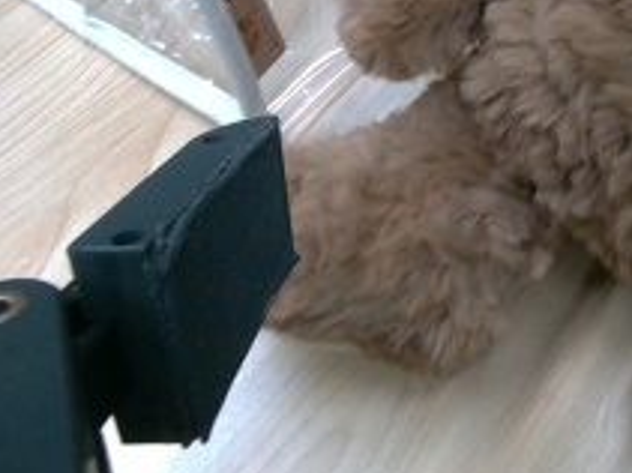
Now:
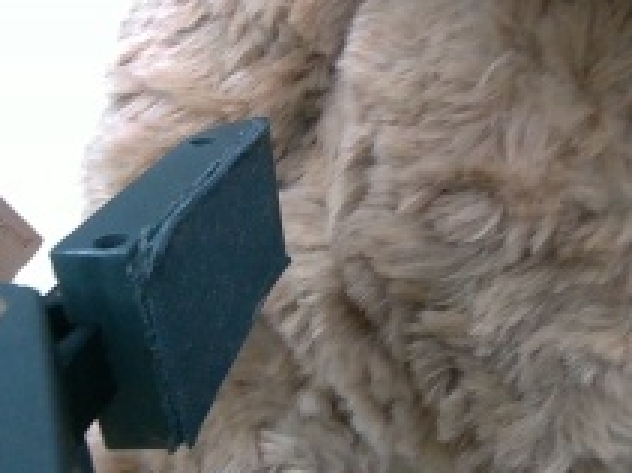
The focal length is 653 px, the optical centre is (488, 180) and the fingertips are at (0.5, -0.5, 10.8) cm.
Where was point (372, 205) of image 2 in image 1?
[573, 2]
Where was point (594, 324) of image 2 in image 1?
out of view
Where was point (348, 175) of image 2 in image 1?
out of view
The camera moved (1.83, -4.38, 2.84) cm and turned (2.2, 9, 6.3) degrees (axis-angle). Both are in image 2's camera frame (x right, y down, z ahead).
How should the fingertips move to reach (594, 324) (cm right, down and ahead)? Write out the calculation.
Same point in image 1: out of view, so can't triangulate
Estimated depth ≈ 11.9 cm
Right of the camera = (x - centre x) × depth / focal length = (594 - 488) × 11.9 / 653 = 1.9 cm
Down from the camera = (y - centre y) × depth / focal length = (324 - 180) × 11.9 / 653 = 2.6 cm
From the fingertips = (right, down, depth) - fingertips = (1.9, 2.6, 11.9) - (0.5, -0.5, 10.8) = (1.4, 3.1, 1.1) cm
Between the fingers? no
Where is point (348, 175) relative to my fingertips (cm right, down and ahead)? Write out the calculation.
Same point in image 1: out of view, so can't triangulate
Estimated depth ≈ 11.4 cm
Right of the camera = (x - centre x) × depth / focal length = (348 - 488) × 11.4 / 653 = -2.4 cm
Down from the camera = (y - centre y) × depth / focal length = (175 - 180) × 11.4 / 653 = -0.1 cm
From the fingertips = (right, down, depth) - fingertips = (-2.4, -0.1, 11.4) - (0.5, -0.5, 10.8) = (-2.9, 0.4, 0.6) cm
Between the fingers? maybe
